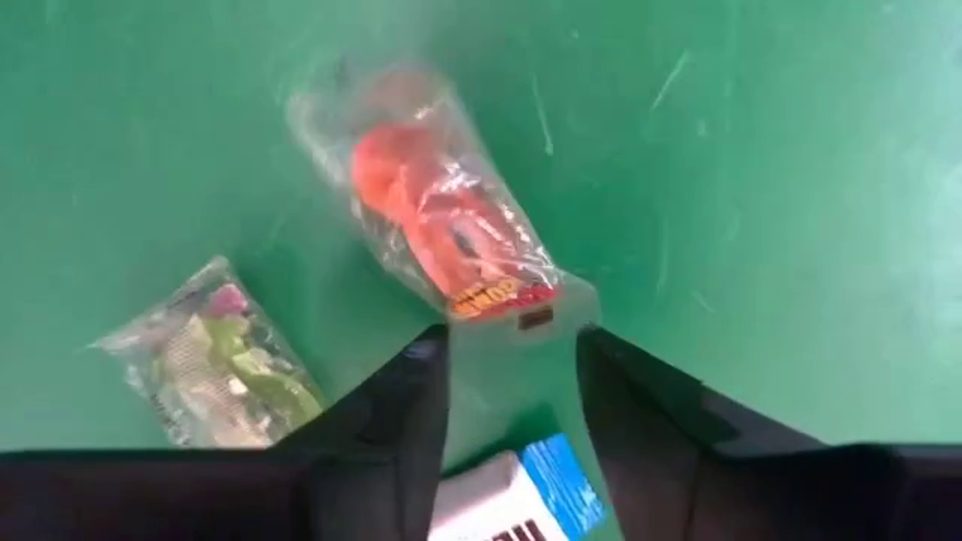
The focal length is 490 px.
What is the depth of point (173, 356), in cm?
10.3
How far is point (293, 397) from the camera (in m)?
0.111
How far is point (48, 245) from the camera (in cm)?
10.6
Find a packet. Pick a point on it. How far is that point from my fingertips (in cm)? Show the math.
Where the fingertips would meet: pixel (527, 353), depth ≈ 10.9 cm
Packet: pixel (215, 368), depth ≈ 10.4 cm
Ahead = object depth - fingertip depth = 10.4 - 10.9 = -0.5 cm
Right of the fingertips ≈ -6.7 cm
Down from the fingertips ≈ 0.3 cm
Distance = sqrt(ahead^2 + right^2 + down^2) = sqrt((-0.5)^2 + (-6.7)^2 + 0.3^2) = 6.7 cm
